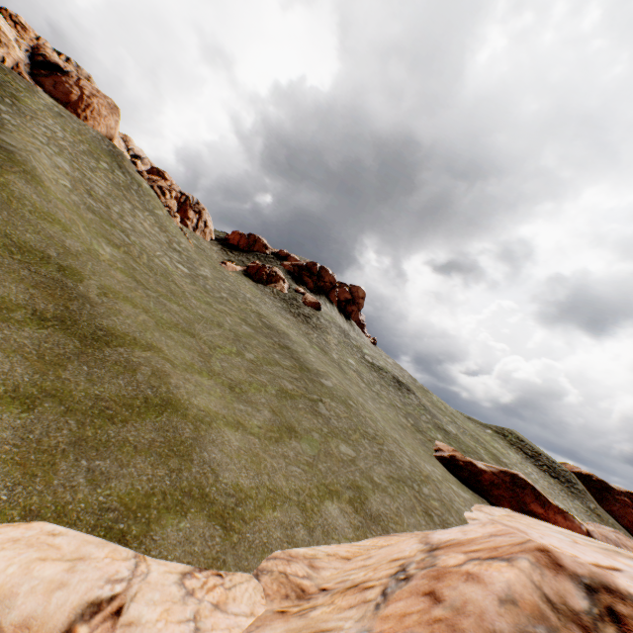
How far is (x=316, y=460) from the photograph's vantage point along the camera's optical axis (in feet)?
43.9

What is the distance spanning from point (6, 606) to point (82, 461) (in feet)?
10.1

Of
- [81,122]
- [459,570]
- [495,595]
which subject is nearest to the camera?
[495,595]

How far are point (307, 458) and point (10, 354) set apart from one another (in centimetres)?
1023

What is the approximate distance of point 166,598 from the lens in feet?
17.4

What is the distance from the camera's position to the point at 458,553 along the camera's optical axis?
598 cm

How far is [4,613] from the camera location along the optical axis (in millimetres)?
4164

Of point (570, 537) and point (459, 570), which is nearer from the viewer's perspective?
point (459, 570)

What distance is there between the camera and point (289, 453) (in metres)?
12.7

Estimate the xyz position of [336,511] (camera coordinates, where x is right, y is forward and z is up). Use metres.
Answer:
(0.71, 11.16, -6.89)

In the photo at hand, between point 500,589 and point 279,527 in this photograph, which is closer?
point 500,589

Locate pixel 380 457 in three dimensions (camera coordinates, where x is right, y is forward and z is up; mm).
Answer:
(3471, 17219, -7668)

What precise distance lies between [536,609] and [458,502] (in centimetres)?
1736

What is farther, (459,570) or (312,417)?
(312,417)

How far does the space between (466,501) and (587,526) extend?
17.0 metres

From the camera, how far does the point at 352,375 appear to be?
32.5m

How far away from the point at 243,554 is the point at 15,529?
4.46m

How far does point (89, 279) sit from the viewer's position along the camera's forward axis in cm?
1280

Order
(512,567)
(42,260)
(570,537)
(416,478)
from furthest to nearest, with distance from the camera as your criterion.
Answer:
(416,478), (42,260), (570,537), (512,567)

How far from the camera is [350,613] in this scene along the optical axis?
211 inches

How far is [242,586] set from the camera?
6.52 m

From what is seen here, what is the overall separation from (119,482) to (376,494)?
1034 centimetres

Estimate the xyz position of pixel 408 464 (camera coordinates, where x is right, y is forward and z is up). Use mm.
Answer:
(5451, 18656, -8716)
